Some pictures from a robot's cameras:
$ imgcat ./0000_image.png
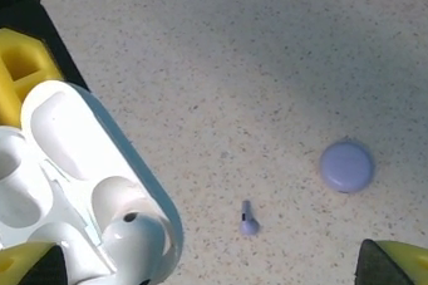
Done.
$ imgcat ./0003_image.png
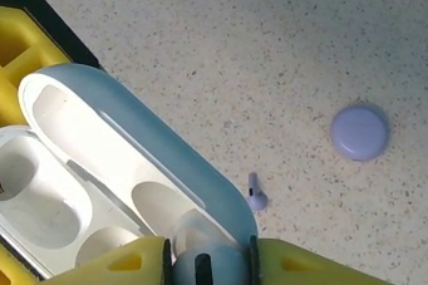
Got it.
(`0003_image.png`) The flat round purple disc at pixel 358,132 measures 2.0 in across.
